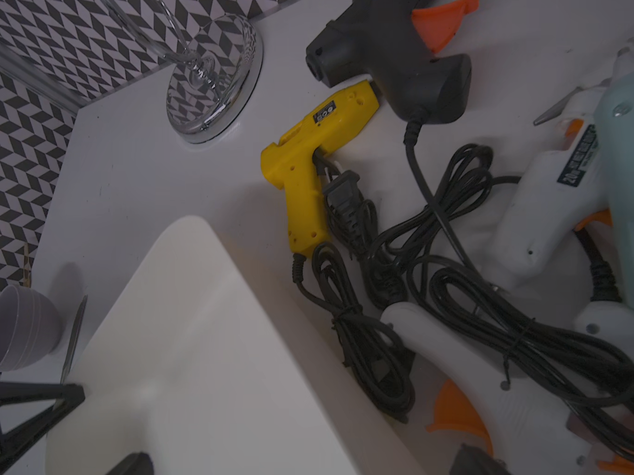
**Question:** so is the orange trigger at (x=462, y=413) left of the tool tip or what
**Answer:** nope

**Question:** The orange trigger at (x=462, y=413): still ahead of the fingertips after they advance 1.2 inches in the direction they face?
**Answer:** yep

